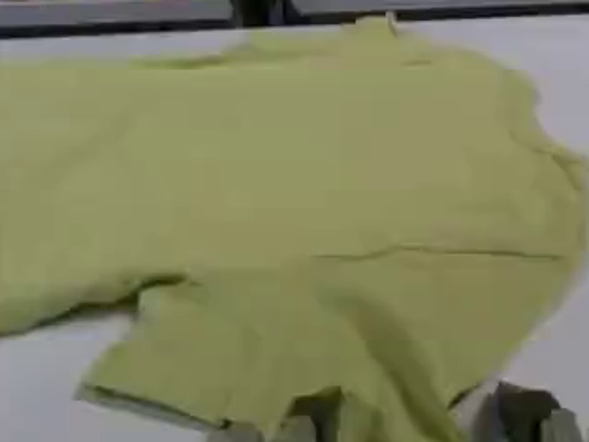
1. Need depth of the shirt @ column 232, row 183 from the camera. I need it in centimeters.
39.4 cm.
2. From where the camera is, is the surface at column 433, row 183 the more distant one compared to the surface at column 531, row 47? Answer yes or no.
No.
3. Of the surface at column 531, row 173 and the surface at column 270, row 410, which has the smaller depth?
The surface at column 270, row 410.
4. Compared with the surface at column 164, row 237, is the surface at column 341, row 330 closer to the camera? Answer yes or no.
Yes.
